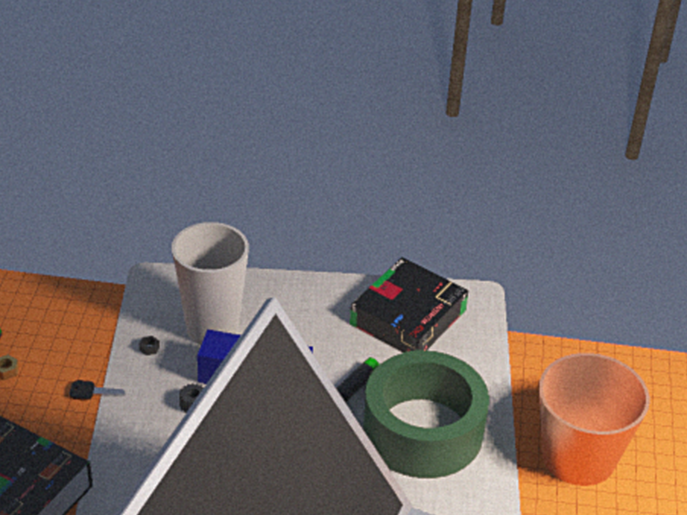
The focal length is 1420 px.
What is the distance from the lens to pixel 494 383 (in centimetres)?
127.1

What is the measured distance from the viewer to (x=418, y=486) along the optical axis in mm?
1178

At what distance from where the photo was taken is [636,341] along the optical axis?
2.450m

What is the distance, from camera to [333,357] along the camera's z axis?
50.68 inches

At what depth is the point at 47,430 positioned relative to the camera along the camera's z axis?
1211 mm

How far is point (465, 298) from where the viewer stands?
1326 mm

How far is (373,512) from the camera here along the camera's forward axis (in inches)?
43.49

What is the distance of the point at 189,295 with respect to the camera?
1249 millimetres

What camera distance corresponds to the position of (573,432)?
1130mm
